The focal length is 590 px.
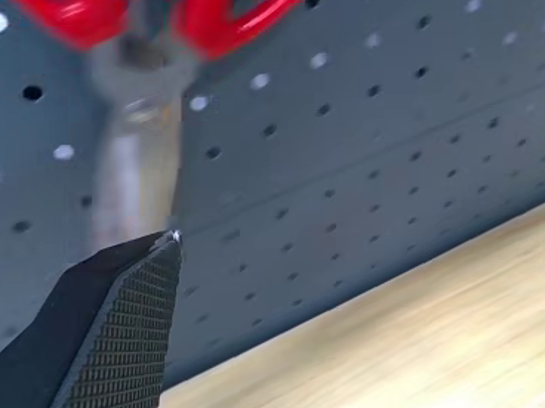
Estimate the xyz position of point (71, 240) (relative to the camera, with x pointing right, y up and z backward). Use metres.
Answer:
(-0.071, -0.013, -0.217)

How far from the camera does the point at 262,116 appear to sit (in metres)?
0.21

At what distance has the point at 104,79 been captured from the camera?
0.15 metres

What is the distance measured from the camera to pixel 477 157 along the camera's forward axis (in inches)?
11.39

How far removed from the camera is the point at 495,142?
0.944ft

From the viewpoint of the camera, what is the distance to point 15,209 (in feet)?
0.66

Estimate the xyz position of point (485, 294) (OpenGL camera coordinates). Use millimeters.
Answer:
(116, -50, -311)

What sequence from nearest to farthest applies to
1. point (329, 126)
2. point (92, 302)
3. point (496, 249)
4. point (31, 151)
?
point (92, 302)
point (31, 151)
point (329, 126)
point (496, 249)

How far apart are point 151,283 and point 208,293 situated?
18.8cm

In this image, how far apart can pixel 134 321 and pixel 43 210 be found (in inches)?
5.35

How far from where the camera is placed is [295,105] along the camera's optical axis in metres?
0.22

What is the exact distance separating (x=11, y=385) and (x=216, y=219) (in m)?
0.18

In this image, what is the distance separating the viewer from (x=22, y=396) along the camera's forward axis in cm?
6.3

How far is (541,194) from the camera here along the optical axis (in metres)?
0.34

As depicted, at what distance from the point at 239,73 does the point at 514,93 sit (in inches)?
5.72

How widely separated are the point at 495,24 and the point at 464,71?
0.02 metres

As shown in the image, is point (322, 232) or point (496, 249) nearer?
point (322, 232)

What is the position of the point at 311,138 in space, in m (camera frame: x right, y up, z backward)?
(0.016, 0.026, -0.233)

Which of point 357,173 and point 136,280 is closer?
point 136,280

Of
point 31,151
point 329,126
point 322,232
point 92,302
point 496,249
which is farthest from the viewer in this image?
point 496,249

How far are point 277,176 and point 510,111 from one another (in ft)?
0.41

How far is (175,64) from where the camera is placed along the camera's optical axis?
0.508 ft

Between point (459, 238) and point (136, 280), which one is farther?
point (459, 238)
